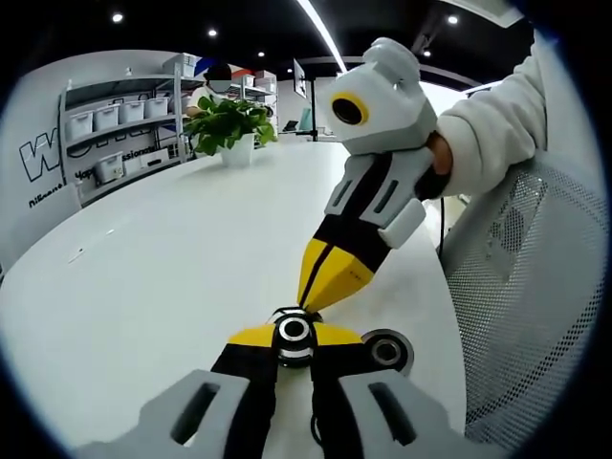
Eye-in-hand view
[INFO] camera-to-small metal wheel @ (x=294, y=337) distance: 0.119 m
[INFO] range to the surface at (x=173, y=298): 0.166 m
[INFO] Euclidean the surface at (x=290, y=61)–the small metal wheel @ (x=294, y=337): 5.869 m
